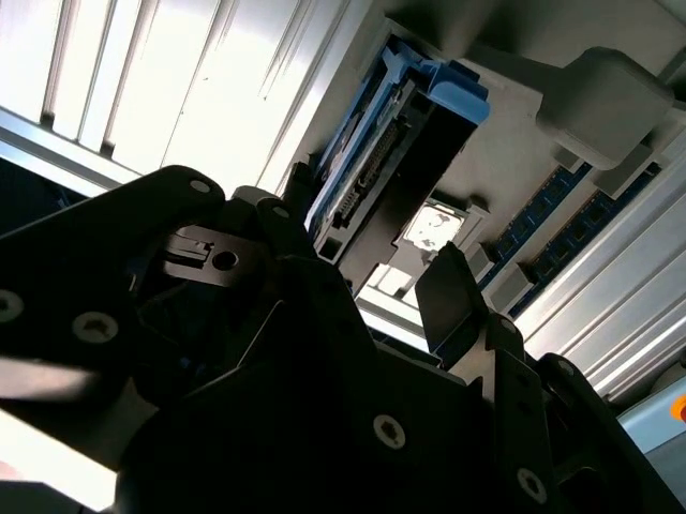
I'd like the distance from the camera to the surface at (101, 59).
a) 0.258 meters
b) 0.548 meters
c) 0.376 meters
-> a)
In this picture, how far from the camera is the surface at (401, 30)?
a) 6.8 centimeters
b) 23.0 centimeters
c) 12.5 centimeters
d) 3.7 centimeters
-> b)
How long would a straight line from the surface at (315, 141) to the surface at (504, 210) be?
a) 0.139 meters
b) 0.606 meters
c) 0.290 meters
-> a)
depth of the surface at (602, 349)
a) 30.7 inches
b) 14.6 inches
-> b)
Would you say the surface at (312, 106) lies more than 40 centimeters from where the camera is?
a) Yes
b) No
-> b)
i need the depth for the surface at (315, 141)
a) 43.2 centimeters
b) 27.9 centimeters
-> b)
